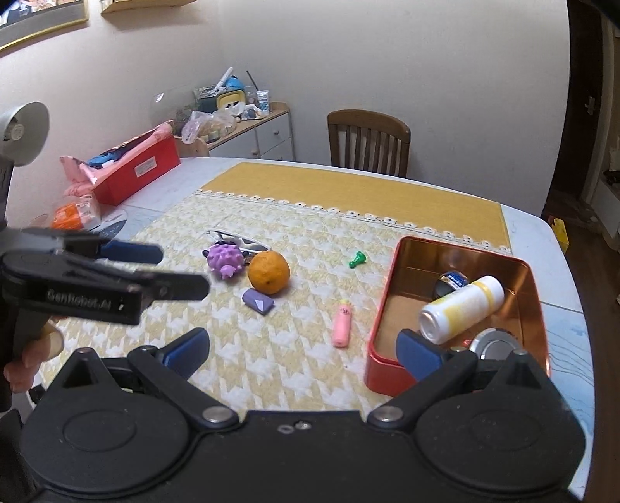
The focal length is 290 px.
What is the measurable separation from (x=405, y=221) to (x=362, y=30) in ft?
3.283

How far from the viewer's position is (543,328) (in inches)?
8.47

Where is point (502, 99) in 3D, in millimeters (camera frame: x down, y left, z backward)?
(-673, -806, -825)

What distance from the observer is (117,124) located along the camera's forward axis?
78.6 centimetres

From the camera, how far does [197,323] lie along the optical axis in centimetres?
35.2

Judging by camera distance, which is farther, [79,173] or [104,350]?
[79,173]

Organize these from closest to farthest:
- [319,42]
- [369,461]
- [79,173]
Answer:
1. [369,461]
2. [79,173]
3. [319,42]

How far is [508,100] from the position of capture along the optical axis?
0.810m

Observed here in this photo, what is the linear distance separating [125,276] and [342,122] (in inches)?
49.49

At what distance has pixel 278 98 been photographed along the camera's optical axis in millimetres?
1272

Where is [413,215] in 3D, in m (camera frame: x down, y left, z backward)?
(-0.089, -0.199, -0.496)

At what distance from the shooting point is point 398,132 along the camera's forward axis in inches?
38.31

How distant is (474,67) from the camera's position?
80.3cm

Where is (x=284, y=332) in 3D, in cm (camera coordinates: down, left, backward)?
(8.1, 2.3, -33.2)

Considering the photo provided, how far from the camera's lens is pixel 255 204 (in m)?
0.575

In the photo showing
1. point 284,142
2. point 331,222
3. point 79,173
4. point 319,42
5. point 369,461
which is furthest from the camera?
point 284,142

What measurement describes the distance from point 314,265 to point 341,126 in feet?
3.393

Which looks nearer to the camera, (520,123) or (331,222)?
(331,222)

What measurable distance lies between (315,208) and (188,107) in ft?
2.993

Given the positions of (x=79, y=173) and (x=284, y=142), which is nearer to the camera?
(x=79, y=173)

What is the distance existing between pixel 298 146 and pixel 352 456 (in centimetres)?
151.1

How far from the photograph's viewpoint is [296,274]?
1.337 ft

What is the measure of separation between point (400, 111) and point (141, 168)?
1042mm
